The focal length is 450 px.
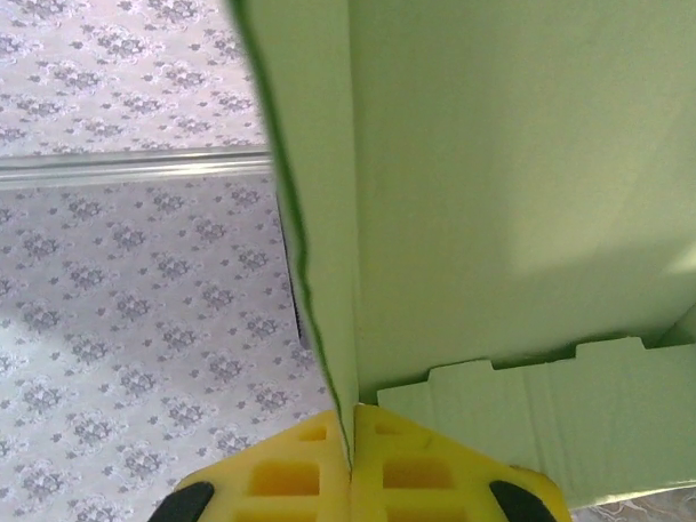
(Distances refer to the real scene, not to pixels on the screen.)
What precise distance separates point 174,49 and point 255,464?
23.17 inches

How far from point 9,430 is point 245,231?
444mm

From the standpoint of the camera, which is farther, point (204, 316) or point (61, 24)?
point (204, 316)

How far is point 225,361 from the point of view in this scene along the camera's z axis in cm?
70.7

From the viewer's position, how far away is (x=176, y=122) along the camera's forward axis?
0.69 m

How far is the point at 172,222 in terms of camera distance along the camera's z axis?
29.65 inches

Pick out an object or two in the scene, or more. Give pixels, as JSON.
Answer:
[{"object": "upright green panel", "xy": [494, 218]}]

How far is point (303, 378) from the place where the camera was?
2.370 ft

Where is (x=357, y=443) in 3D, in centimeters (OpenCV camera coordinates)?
(0.2, 3.1, 7.5)

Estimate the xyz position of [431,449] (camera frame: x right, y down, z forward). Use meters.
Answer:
(0.014, 0.031, 0.073)

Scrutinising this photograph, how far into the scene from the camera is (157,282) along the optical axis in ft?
2.36

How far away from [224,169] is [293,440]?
0.77 m

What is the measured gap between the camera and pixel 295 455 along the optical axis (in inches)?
2.84

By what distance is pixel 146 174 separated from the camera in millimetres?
759

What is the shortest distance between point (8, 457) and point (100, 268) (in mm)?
287

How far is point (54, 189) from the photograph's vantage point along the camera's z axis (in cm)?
72.6

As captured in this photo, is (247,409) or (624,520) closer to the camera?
(624,520)

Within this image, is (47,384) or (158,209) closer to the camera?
(47,384)
